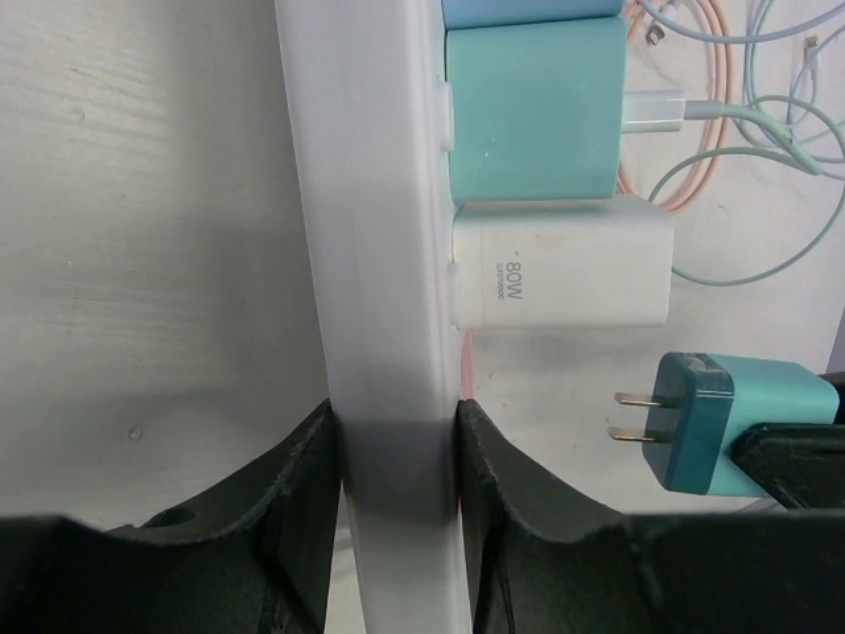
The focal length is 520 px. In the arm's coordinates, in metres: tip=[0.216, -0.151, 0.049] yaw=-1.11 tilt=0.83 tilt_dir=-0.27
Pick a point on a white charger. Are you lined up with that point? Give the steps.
White charger: pixel (561, 263)
Going straight down, the gripper lands at: (331, 362)
Error right in the picture ≈ 0.027 m
Error up in the picture ≈ 0.043 m
Picture right, in the arm's axes = (cos(yaw), sin(yaw)) = (cos(-1.11), sin(-1.11)) = (0.445, -0.896)
Picture up, in the arm's axes = (-sin(yaw), cos(yaw)) = (0.896, 0.445)
Move = error right × picture right + error up × picture up = 0.027 × (0.445, -0.896) + 0.043 × (0.896, 0.445) = (0.051, -0.005) m
Target = tip + move = (0.216, -0.151) + (0.051, -0.005) = (0.267, -0.156) m
Distance to move = √(0.051² + (-0.005)²) = 0.051 m
Lined up (within 0.02 m)? 0.051 ≥ 0.02, so no
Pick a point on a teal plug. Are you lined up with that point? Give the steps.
Teal plug: pixel (708, 396)
Going straight down, the gripper lands at: (331, 362)
Error right in the picture ≈ 0.076 m
Error up in the picture ≈ 0.002 m
Picture right, in the arm's axes = (cos(yaw), sin(yaw)) = (cos(-1.11), sin(-1.11)) = (0.445, -0.896)
Picture up, in the arm's axes = (-sin(yaw), cos(yaw)) = (0.896, 0.445)
Move = error right × picture right + error up × picture up = 0.076 × (0.445, -0.896) + 0.002 × (0.896, 0.445) = (0.036, -0.067) m
Target = tip + move = (0.216, -0.151) + (0.036, -0.067) = (0.252, -0.218) m
Distance to move = √(0.036² + (-0.067)²) = 0.076 m
Lined up (within 0.02 m)? 0.076 ≥ 0.02, so no
